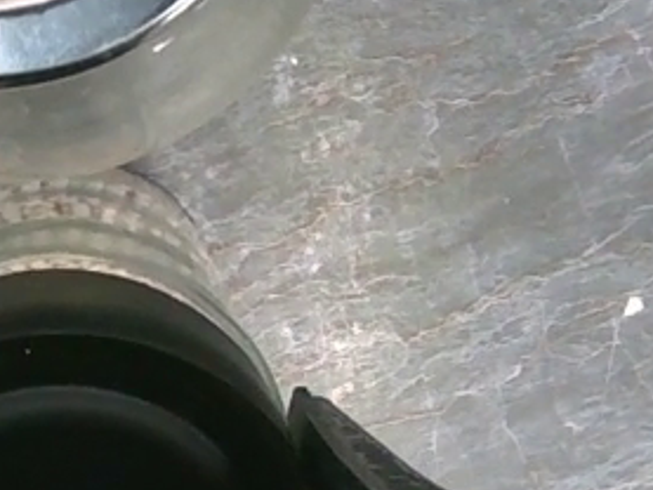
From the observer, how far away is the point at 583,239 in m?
0.239

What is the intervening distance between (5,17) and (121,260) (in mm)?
41

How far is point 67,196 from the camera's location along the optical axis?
0.565ft

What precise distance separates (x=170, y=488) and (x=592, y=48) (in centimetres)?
15.5

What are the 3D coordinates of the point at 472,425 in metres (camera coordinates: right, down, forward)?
(0.032, 0.041, 0.244)

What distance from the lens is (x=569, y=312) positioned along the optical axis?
0.795ft

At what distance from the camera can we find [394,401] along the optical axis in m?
0.238

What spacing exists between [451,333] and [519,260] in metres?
0.021

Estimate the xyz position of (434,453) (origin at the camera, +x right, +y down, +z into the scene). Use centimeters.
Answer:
(2.3, 4.8, 24.4)

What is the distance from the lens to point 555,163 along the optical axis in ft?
0.764

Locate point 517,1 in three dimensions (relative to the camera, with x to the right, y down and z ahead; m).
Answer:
(0.036, -0.049, 0.222)

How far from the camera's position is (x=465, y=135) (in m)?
0.227

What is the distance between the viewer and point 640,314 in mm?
247

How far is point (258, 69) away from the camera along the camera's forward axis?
212 mm

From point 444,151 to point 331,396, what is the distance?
5.9 cm

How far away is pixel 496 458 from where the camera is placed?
0.247 metres
